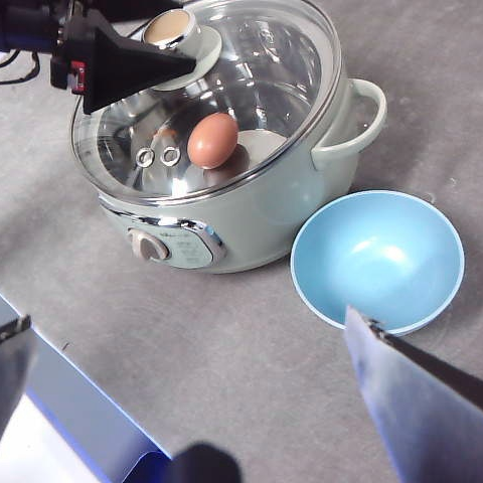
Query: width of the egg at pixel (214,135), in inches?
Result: Just about 2.2in.
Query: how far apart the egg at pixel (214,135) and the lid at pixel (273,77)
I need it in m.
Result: roughly 0.085m
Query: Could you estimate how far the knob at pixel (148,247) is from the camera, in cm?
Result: Somewhere near 37.8cm.
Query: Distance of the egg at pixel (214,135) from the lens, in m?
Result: It's roughly 0.417m from the lens.
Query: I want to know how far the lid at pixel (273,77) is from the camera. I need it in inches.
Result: 17.2in or so.
